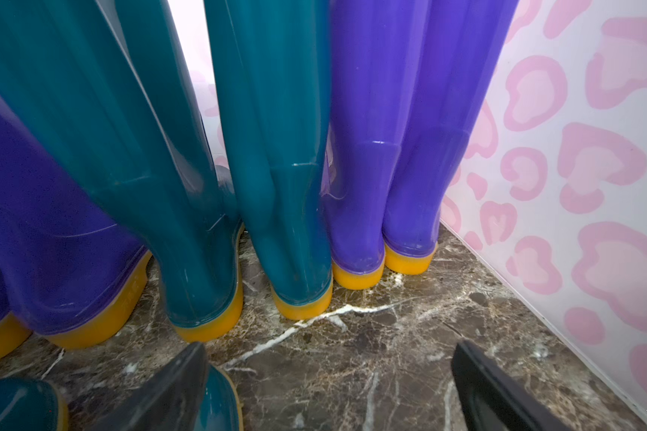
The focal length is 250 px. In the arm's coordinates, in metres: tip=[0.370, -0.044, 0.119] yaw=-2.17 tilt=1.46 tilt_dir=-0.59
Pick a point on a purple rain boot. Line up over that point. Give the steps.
Purple rain boot: pixel (472, 12)
Where the gripper would land: below the picture
Offset right in the picture ≈ 0.079 m
Offset up in the picture ≈ 0.118 m
Picture right, in the arm's axes = (cos(yaw), sin(yaw)) = (cos(-2.17), sin(-2.17)) = (-0.564, -0.826)
Picture up, in the arm's axes = (-sin(yaw), cos(yaw)) = (0.826, -0.564)
Move = offset right · picture right + offset up · picture up = 0.079 · (-0.564, -0.826) + 0.118 · (0.826, -0.564) = (0.053, -0.132) m
Goal = tip + move = (0.370, -0.044) + (0.053, -0.132) = (0.423, -0.176) m
Length of the move = √(0.053² + (-0.132)²) = 0.142 m
Lined up before the move (within 0.02 m)? 0.142 ≥ 0.02, so no
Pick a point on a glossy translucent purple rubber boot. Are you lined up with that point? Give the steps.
Glossy translucent purple rubber boot: pixel (67, 257)
Where the gripper would land: below the picture
Offset right in the picture ≈ -0.191 m
Offset up in the picture ≈ 0.081 m
Picture right, in the arm's axes = (cos(yaw), sin(yaw)) = (cos(-2.17), sin(-2.17)) = (-0.564, -0.826)
Picture up, in the arm's axes = (-sin(yaw), cos(yaw)) = (0.826, -0.564)
Move = offset right · picture right + offset up · picture up = -0.191 · (-0.564, -0.826) + 0.081 · (0.826, -0.564) = (0.175, 0.112) m
Goal = tip + move = (0.370, -0.044) + (0.175, 0.112) = (0.545, 0.068) m
Length of the move = √(0.175² + 0.112²) = 0.208 m
Lined up (within 0.02 m)? 0.208 ≥ 0.02, so no
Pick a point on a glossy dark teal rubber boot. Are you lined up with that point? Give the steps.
Glossy dark teal rubber boot: pixel (267, 28)
Where the gripper would land: below the picture
Offset right in the picture ≈ -0.022 m
Offset up in the picture ≈ 0.064 m
Picture right, in the arm's axes = (cos(yaw), sin(yaw)) = (cos(-2.17), sin(-2.17)) = (-0.564, -0.826)
Picture up, in the arm's axes = (-sin(yaw), cos(yaw)) = (0.826, -0.564)
Move = offset right · picture right + offset up · picture up = -0.022 · (-0.564, -0.826) + 0.064 · (0.826, -0.564) = (0.065, -0.018) m
Goal = tip + move = (0.370, -0.044) + (0.065, -0.018) = (0.435, -0.062) m
Length of the move = √(0.065² + (-0.018)²) = 0.067 m
Lined up (within 0.02 m)? 0.067 ≥ 0.02, so no
